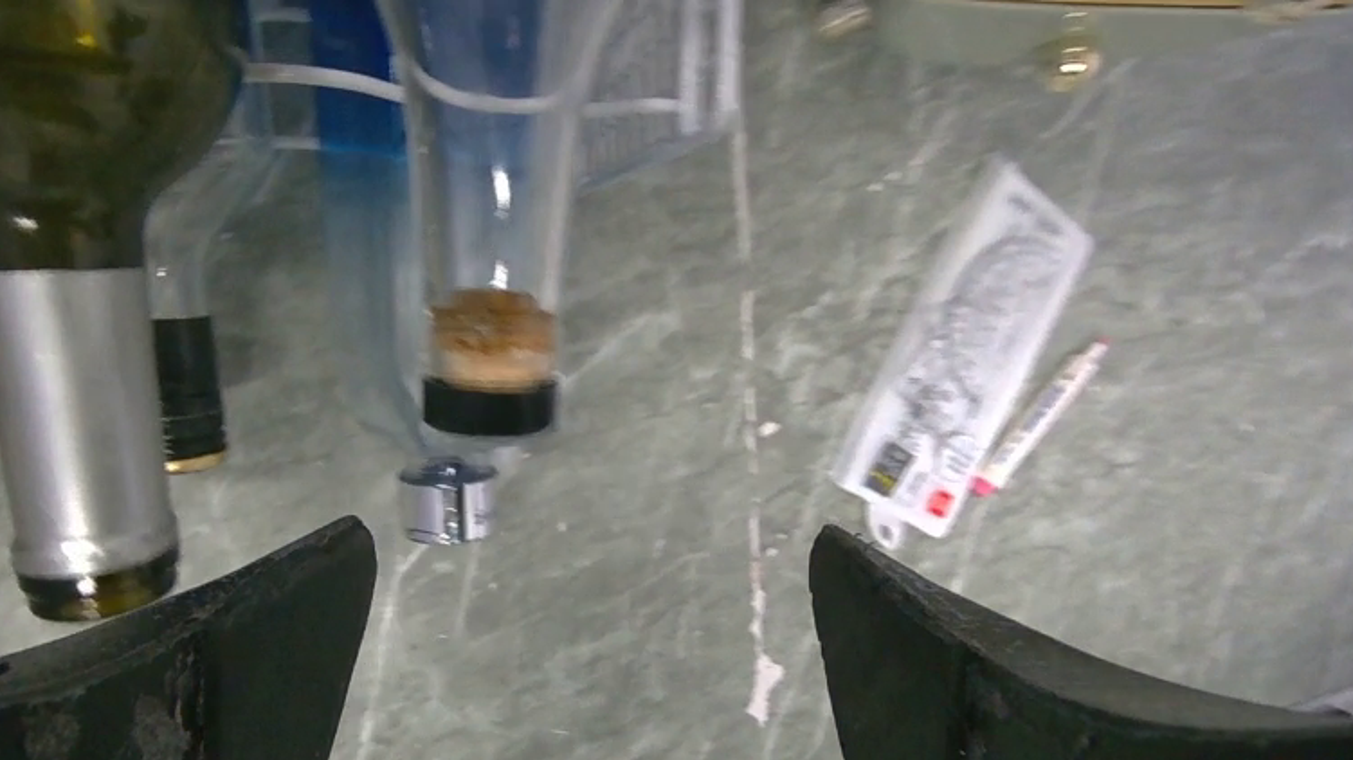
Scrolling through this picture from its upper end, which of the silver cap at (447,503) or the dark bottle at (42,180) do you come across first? The dark bottle
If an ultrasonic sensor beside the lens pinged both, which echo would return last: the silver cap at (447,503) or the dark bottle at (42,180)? The silver cap
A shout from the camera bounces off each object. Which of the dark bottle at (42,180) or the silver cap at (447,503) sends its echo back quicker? The dark bottle
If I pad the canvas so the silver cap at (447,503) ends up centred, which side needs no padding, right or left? Right
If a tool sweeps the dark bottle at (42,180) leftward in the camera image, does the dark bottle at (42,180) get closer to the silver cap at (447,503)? No
